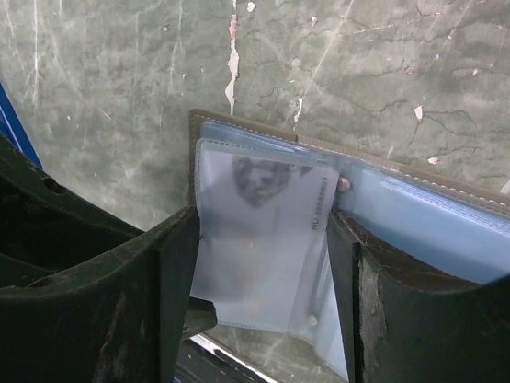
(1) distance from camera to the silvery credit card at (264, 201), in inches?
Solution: roughly 5.7in
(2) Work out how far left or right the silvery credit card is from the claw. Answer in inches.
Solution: left by 0.1in
